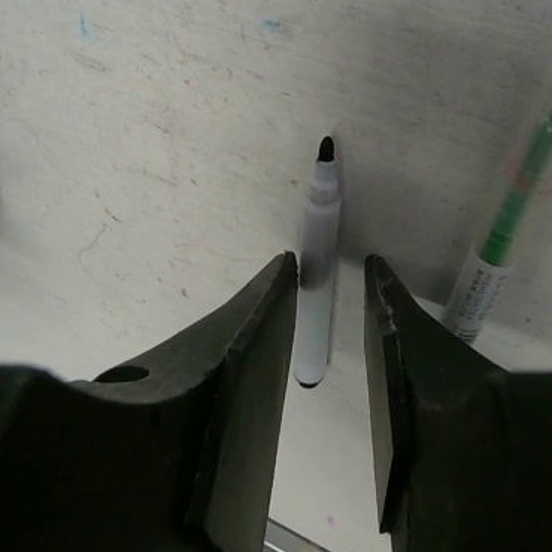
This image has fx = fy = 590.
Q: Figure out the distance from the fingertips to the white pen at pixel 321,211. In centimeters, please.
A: ~1.9 cm
